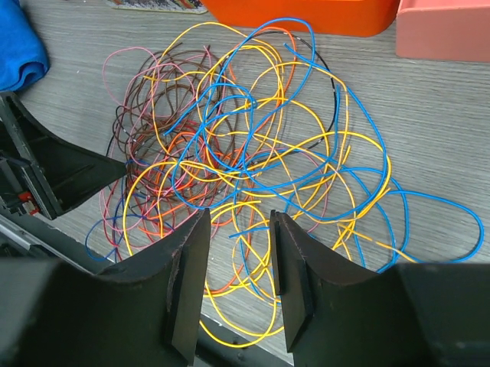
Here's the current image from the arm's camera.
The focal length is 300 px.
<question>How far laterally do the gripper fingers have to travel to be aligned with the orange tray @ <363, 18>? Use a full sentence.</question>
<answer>The horizontal offset in the image from the tool tip to the orange tray @ <363, 18> is 9.3 cm to the right.</answer>
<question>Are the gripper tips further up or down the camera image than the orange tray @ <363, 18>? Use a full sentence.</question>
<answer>In the camera image, the gripper tips appear further down.</answer>
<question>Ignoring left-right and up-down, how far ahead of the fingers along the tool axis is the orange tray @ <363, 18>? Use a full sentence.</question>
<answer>In the gripper's forward direction, the gap from the tips to the orange tray @ <363, 18> measures 16.4 cm.</answer>
